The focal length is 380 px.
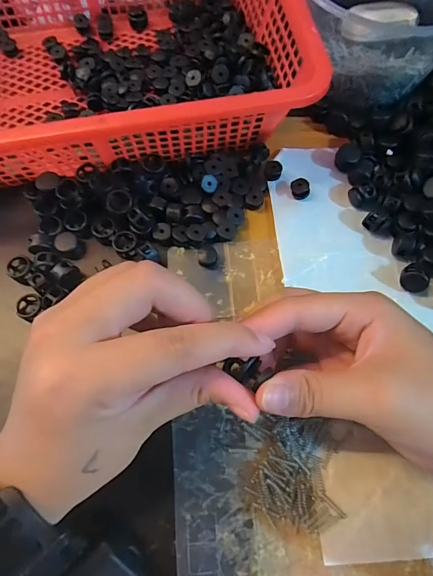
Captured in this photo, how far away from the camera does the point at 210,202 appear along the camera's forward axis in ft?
0.897

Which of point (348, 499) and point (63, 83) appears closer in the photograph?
point (348, 499)

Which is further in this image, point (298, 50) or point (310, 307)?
point (298, 50)

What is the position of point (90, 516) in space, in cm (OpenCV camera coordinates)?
(-6.4, 11.6, 19.1)

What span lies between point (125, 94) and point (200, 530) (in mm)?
310

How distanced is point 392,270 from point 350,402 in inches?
5.31

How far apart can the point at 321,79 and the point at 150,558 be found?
0.957ft

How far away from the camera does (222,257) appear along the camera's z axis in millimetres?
264

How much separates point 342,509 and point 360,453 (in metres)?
0.032

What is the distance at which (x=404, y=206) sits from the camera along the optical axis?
10.48 inches

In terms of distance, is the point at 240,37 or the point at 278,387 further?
the point at 240,37

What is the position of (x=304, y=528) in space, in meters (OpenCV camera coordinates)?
(0.048, 0.131, 0.205)

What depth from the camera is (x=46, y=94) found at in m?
0.315

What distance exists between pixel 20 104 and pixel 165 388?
11.20 inches

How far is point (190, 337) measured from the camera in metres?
0.145

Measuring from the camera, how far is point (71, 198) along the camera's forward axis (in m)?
0.265

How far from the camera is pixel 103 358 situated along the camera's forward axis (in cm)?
13.8

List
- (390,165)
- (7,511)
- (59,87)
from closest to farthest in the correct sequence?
1. (7,511)
2. (390,165)
3. (59,87)

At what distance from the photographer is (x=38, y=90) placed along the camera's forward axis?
1.043 ft

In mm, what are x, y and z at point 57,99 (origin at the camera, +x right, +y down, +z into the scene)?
(-132, -157, 312)

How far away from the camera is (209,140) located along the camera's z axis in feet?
0.880

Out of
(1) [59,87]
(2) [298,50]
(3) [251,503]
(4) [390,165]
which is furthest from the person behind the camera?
(1) [59,87]

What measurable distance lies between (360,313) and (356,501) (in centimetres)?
11.2
